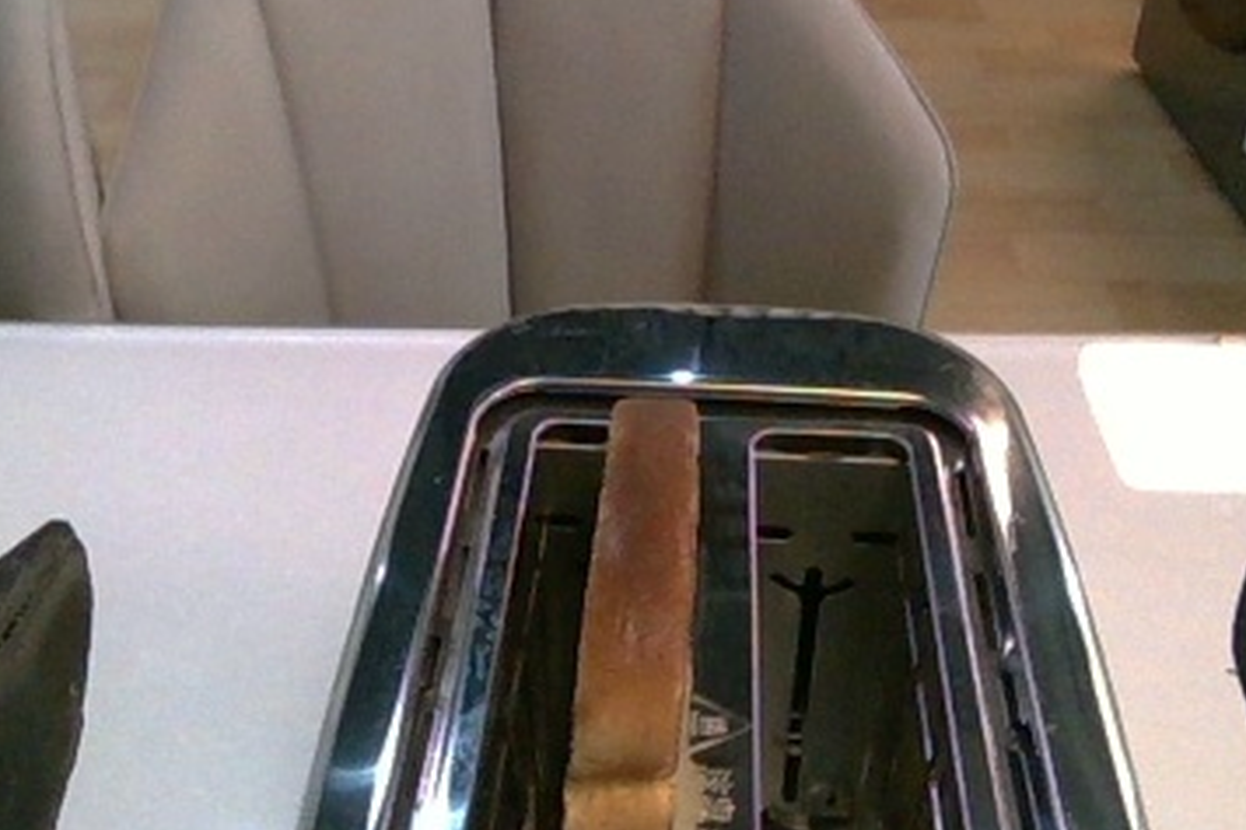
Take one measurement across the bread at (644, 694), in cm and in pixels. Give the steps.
True size ≈ 2.0 cm
Endpoints: (574, 687), (692, 699)
Apparent size = √((692 − 574)² + (699 − 687)²) = 119 px
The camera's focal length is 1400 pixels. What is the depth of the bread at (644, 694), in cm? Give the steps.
Depth = focal length × true size / apparent size = 1400 × 2.0 / 119 = 23.5 cm
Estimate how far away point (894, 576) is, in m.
0.35
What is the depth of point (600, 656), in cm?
24.8
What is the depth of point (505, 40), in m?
0.87
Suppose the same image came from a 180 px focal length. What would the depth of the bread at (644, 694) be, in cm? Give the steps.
Depth = focal length × true size / apparent size = 180 × 2.0 / 119 = 3.0 cm
